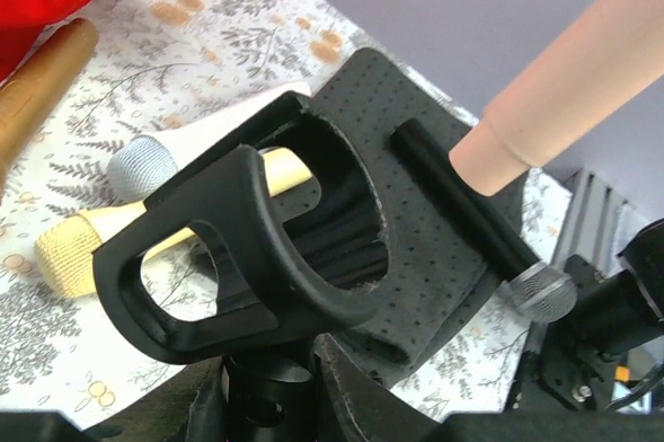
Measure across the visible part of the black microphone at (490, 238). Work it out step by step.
Physical size ~ 23.2 cm
Endpoints: (391, 135), (564, 315)
Size in the image = sqrt((564 - 391)**2 + (315 - 135)**2) = 250 px
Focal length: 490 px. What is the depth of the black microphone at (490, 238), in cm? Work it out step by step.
Distance from the camera = focal length * physical size / size in the image = 490 * 23.2 / 250 = 45.5 cm
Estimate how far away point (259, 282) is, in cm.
7.6
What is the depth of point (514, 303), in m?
0.45
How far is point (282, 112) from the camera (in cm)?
8.7
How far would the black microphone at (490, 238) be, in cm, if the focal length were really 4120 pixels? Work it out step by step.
Distance from the camera = focal length * physical size / size in the image = 4120 * 23.2 / 250 = 382.3 cm
